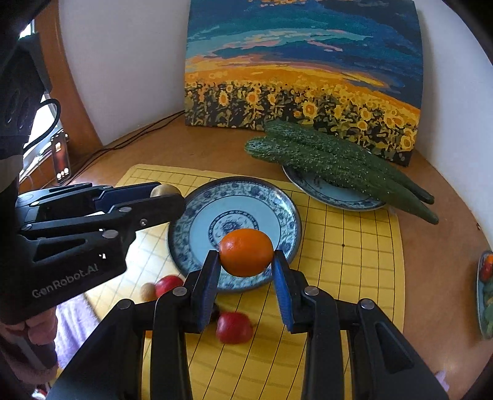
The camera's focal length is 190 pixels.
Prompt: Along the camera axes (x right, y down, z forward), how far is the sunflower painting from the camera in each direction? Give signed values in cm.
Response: (15.4, -24.2, 23.8)

